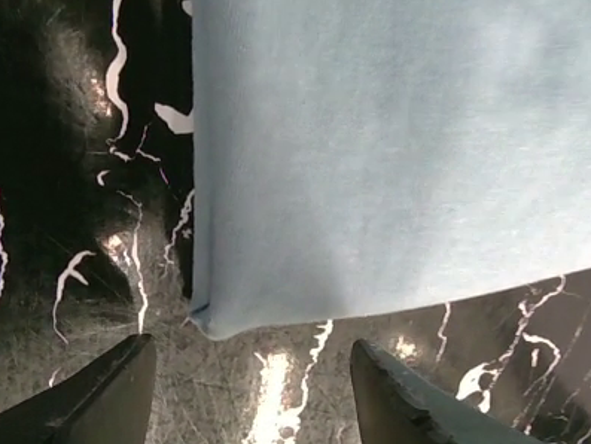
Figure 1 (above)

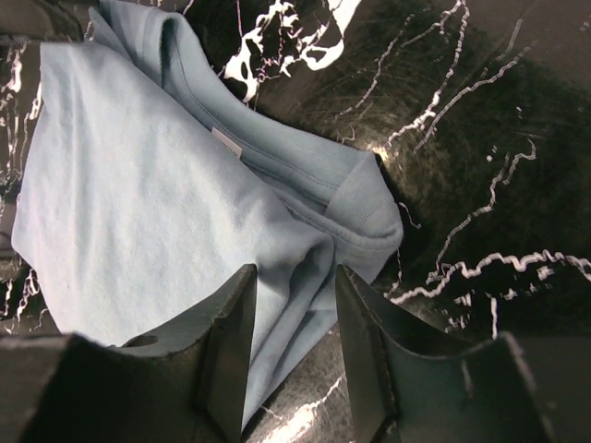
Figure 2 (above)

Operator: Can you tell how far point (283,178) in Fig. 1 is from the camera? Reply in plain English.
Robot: Roughly 137 mm from the viewpoint.
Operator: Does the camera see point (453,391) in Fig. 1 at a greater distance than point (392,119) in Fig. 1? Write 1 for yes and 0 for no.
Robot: 1
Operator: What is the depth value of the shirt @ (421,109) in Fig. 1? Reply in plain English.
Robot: Its depth is about 141 mm.
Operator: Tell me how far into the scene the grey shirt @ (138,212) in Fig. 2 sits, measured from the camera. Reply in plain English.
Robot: It's roughly 203 mm from the lens.
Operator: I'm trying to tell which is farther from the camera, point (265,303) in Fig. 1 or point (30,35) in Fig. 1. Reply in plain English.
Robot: Point (265,303) in Fig. 1 is the farther one.
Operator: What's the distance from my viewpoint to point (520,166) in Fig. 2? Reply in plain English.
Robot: About 130 mm from the camera.
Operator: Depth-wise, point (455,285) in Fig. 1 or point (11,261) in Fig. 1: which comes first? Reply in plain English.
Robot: That would be point (11,261) in Fig. 1.
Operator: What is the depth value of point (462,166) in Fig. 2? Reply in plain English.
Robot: It's 141 mm away.
